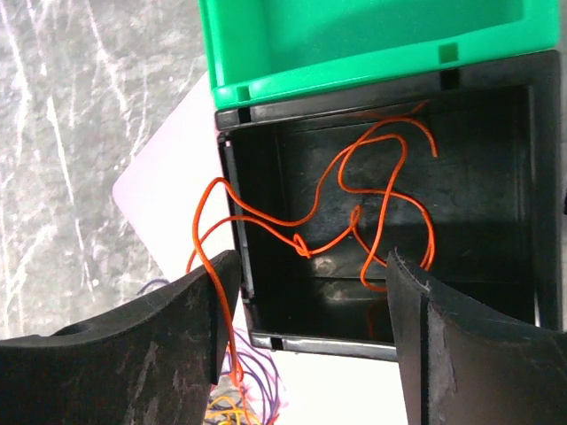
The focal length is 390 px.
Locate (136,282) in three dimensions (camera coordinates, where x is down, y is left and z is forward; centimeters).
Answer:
(6.3, 13.1, 36.4)

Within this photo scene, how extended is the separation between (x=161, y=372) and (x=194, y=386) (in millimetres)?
22

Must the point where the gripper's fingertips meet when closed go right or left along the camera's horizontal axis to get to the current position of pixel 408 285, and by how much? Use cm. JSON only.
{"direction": "right", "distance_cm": 2.4}

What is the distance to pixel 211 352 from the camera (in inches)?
4.56

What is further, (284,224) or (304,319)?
(284,224)

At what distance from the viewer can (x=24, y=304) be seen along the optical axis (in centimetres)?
46.6

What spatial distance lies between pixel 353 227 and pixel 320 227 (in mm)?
24

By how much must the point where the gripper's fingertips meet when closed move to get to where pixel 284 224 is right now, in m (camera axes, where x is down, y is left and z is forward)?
(-0.010, 0.010, 0.109)

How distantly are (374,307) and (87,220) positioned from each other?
0.964ft

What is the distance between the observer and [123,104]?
329 millimetres

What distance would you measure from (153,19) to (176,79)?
0.156 feet

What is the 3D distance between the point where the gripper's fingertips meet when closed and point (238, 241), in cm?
10.1

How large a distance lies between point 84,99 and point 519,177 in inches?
13.59

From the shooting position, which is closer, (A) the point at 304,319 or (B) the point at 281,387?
(A) the point at 304,319

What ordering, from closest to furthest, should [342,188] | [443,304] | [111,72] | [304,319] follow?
[443,304] → [304,319] → [342,188] → [111,72]

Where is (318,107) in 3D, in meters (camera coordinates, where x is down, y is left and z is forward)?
(-0.044, -0.015, 0.160)

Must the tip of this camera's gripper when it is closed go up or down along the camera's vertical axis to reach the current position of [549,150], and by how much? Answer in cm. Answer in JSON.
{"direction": "up", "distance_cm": 3.9}

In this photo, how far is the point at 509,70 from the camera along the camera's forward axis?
122 millimetres

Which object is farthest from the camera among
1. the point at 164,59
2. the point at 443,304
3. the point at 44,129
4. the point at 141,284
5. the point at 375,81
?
the point at 44,129

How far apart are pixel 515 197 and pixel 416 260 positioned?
2.62 inches

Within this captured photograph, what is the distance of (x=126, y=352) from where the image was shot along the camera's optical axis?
6.9 cm

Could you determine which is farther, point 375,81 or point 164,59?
point 164,59

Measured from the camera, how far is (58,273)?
42.1cm

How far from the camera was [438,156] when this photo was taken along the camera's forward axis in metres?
0.210

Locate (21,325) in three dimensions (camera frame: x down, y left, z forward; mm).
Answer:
(130, 300, 478)

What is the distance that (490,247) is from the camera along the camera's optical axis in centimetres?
20.5

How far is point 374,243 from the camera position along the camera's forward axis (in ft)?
0.783
